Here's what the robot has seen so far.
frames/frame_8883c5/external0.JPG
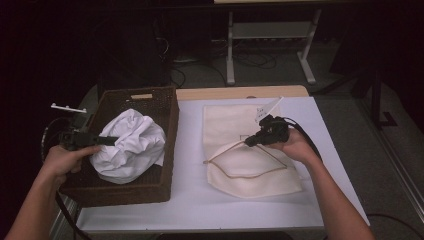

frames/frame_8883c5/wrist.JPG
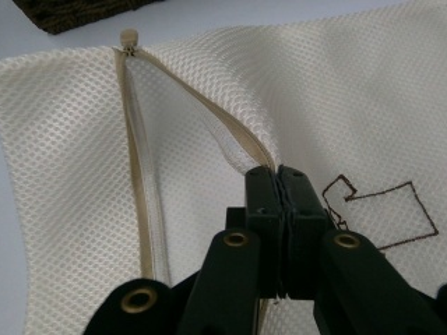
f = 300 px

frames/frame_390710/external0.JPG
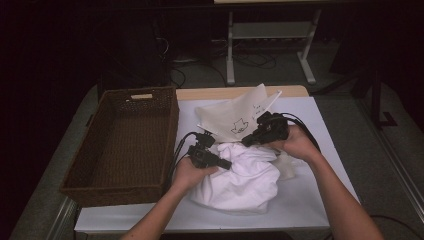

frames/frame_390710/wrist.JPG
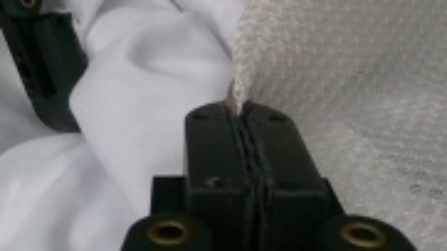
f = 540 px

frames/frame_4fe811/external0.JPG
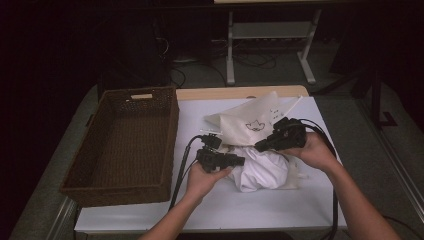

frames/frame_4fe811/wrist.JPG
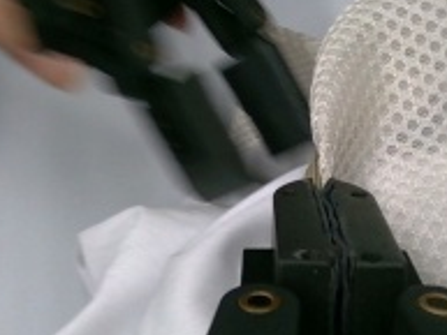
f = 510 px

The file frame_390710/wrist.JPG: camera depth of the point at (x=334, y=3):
6.2 inches
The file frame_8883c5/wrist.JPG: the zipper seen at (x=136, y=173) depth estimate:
6.9 inches
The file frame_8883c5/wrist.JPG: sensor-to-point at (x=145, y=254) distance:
6.6 inches
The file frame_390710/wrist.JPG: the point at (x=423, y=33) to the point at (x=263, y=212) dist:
5.0 inches
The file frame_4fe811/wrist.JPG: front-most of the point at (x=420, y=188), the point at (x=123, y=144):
The point at (x=420, y=188)
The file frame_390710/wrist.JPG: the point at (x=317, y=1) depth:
6.0 inches
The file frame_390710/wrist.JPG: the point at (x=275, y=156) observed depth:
3.4 inches
